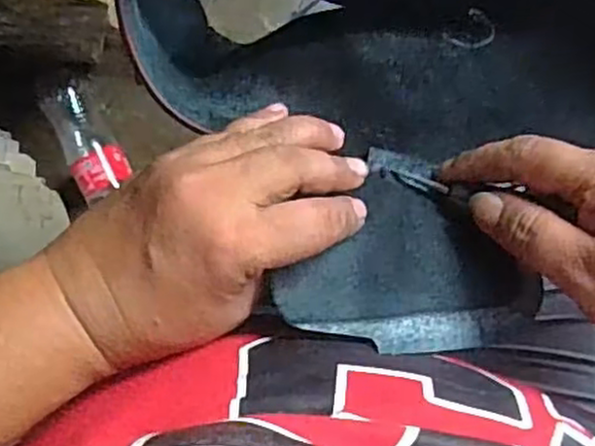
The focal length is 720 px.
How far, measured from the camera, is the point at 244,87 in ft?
1.170

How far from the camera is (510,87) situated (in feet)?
1.111

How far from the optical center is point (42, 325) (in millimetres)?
265

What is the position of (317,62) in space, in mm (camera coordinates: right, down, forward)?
(10, -75, 344)

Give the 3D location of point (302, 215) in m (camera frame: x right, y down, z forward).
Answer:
(0.002, -0.003, 0.273)

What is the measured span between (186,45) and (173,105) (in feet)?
0.145

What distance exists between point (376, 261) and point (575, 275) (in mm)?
81

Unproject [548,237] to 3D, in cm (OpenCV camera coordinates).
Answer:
(9.9, 0.6, 28.0)

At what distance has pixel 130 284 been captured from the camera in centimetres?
27.0

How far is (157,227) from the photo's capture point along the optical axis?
266mm

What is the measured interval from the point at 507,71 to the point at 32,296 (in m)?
0.229

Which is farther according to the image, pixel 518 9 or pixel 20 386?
pixel 518 9

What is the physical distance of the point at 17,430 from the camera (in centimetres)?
26.6

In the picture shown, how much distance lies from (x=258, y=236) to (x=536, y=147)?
4.74 inches

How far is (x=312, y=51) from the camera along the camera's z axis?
347mm

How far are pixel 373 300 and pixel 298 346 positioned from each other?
38mm

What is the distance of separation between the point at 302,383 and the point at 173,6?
20.2 cm

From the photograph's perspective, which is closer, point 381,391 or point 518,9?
point 381,391

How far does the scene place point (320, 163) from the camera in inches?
11.73

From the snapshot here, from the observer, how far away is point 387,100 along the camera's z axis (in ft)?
1.108
